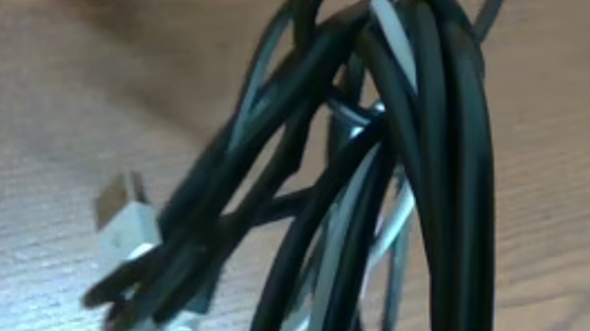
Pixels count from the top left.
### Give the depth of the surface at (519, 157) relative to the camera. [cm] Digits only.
36.5

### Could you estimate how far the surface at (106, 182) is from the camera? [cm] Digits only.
30.5

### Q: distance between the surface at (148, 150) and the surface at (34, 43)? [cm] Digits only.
5.7

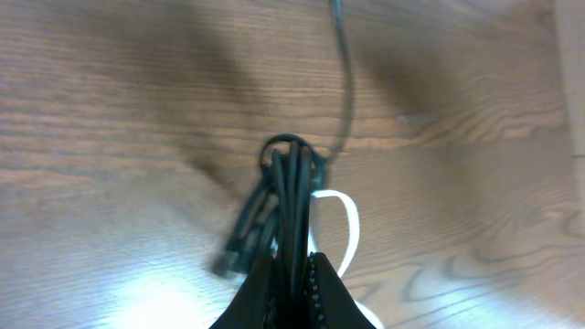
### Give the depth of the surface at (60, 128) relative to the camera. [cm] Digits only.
26.0

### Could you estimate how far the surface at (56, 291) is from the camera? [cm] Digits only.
25.2

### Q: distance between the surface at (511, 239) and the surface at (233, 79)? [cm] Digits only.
57.6

